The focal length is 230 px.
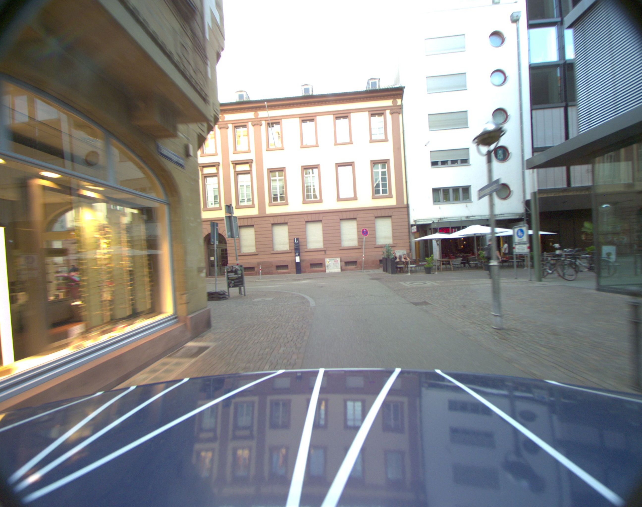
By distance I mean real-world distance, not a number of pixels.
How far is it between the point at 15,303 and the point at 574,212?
27.2 metres

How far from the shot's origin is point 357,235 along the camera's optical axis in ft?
58.2

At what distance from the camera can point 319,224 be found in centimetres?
1788

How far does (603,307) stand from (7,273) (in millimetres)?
10408

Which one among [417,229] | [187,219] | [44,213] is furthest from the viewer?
[417,229]

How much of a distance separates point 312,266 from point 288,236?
3.10 metres

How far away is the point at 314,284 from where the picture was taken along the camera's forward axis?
487 inches

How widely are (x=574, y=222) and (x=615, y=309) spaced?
1796 cm

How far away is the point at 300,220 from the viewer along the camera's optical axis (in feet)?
58.1

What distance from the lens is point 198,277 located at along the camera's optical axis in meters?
4.59

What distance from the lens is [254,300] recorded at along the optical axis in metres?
8.77

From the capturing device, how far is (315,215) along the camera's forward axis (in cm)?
1768

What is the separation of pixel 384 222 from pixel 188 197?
15238 mm

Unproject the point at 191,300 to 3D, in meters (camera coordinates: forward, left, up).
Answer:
(4.35, 2.53, -0.86)

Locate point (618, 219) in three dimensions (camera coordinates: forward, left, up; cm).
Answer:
(1690, -2223, 269)

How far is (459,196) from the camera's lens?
1775cm

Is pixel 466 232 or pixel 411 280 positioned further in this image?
pixel 466 232

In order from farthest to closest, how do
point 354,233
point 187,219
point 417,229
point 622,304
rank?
point 354,233, point 417,229, point 622,304, point 187,219

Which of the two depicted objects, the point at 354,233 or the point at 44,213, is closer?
the point at 44,213

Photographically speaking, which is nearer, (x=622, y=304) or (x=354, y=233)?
(x=622, y=304)

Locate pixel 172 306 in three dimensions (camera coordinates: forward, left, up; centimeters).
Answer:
(405, 269, -90)

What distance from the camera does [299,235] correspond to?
17.7 meters

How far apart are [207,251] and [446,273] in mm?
17891
